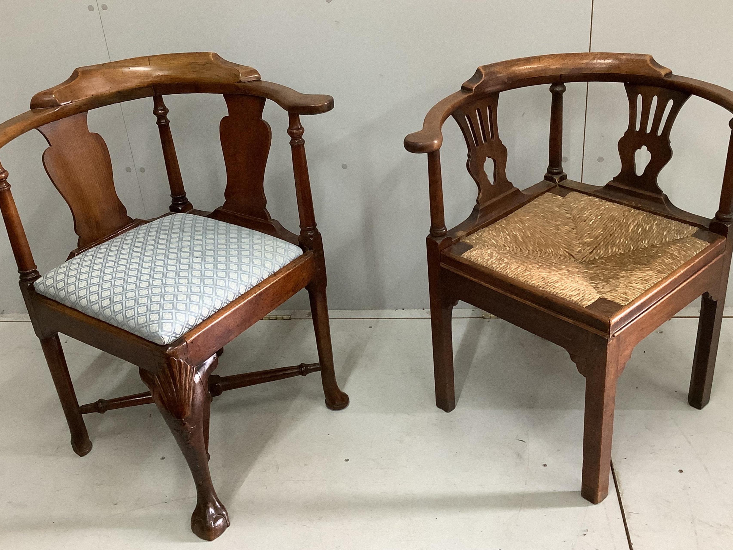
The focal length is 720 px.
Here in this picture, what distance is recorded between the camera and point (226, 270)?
59.5 inches

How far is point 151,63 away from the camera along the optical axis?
1.73 meters

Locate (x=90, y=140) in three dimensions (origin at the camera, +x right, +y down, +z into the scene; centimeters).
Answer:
(-65, -32, 169)

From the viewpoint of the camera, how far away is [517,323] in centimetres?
151

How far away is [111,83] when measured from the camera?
5.50 ft

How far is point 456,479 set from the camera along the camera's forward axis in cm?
165

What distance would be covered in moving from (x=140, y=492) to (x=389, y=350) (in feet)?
2.57

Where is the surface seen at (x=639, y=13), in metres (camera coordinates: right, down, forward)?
(0.68, -0.65, 1.78)

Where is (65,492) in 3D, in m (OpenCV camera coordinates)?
(-0.71, 0.51, 1.71)

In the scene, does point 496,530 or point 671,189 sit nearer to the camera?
point 496,530

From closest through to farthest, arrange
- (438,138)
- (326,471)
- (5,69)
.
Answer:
(438,138) < (326,471) < (5,69)

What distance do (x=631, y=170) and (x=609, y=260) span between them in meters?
0.30

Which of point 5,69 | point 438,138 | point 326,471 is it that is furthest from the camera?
point 5,69

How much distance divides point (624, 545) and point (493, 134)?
37.4 inches

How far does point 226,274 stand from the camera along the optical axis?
1501mm

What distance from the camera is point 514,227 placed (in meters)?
1.66

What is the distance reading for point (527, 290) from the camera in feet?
4.72

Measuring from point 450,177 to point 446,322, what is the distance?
20.5 inches

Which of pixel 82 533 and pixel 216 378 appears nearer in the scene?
pixel 82 533

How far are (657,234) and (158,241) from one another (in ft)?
3.66

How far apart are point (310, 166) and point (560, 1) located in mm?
806

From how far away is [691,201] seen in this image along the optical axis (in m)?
2.00

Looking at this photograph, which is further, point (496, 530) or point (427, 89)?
point (427, 89)
